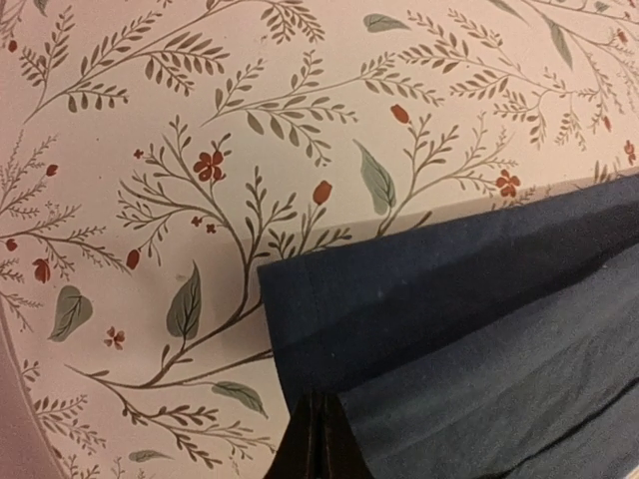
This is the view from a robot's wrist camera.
Please estimate how far the point at (484, 348) lies from the point at (497, 139). Report lengths in centimetres.
Answer:
Roughly 10.1 cm.
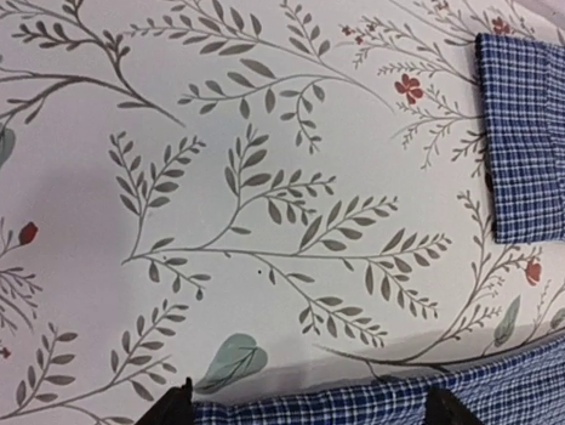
Please estimate how far the point at (517, 305) lies from the point at (437, 323). Report lengths in centimetres.
Answer:
Roughly 6.0 cm.
